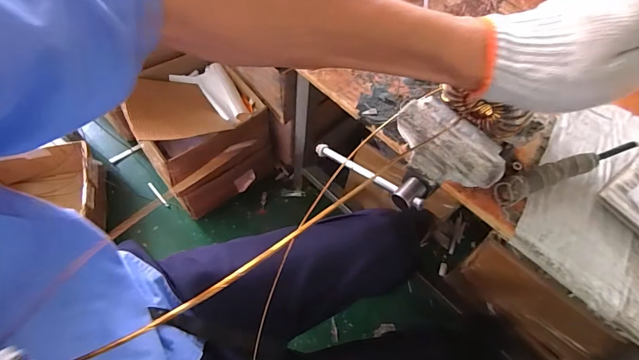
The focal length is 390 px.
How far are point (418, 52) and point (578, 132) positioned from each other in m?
0.38

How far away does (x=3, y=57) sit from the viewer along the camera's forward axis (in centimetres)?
19.2

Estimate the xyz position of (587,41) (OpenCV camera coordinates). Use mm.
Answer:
(155, -81, 230)

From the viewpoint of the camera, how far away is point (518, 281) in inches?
35.00

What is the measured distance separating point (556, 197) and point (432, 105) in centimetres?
22.3

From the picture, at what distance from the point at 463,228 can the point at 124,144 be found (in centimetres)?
116.5

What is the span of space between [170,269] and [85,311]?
0.506 ft

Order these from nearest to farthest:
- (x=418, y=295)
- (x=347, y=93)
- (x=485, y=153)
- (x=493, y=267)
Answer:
(x=485, y=153) < (x=347, y=93) < (x=493, y=267) < (x=418, y=295)

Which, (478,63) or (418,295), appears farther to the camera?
(418,295)

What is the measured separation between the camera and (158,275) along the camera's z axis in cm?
49.9

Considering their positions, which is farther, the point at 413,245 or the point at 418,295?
the point at 418,295

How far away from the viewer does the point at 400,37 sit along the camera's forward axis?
0.848 ft

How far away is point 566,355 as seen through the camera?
863mm

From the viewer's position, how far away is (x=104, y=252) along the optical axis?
0.41m

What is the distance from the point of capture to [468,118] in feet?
1.21

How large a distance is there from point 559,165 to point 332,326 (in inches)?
31.40

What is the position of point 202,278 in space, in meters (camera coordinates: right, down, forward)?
(-0.155, 0.131, 0.510)

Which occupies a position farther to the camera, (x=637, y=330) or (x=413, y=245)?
(x=413, y=245)

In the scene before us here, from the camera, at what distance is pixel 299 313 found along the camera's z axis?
0.56 meters

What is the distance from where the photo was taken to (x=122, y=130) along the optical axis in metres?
1.29

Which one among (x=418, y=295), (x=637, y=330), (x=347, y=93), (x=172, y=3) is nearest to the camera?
(x=172, y=3)

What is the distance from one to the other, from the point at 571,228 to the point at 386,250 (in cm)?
22.2

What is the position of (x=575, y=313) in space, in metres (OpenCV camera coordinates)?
(0.518, 0.270, 0.806)
